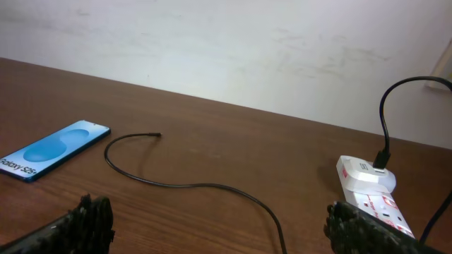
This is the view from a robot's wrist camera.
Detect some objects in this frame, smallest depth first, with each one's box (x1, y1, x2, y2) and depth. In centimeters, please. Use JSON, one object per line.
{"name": "white power strip", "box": [336, 156, 415, 238], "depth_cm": 33.1}
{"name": "black charging cable", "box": [373, 76, 452, 169], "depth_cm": 33.5}
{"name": "blue smartphone", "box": [0, 121, 111, 182], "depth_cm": 33.8}

